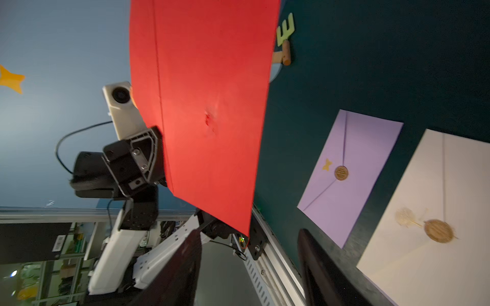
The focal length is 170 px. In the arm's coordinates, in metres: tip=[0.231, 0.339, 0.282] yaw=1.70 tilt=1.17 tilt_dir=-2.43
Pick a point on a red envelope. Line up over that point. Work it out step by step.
Red envelope: at (209, 106)
Where the gripper would land: (397, 231)
Gap right in the picture ~ -0.017 m
Gap up in the picture ~ 0.084 m
Picture right, in the arm's axes = (cos(yaw), sin(yaw)) = (cos(1.70), sin(1.70)) = (-0.129, 0.992)
Picture up, in the arm's axes = (-sin(yaw), cos(yaw)) = (-0.992, -0.129)
Move = gap right * picture right + gap up * picture up = -0.017 * (-0.129, 0.992) + 0.084 * (-0.992, -0.129) = (-0.081, -0.028) m
Target = tip + move = (0.231, 0.339) + (-0.081, -0.028) = (0.150, 0.311) m
Distance to move = sqrt((-0.081)**2 + (-0.028)**2) = 0.086 m
Lined up to begin with (within 0.02 m)? 0.086 >= 0.02, so no
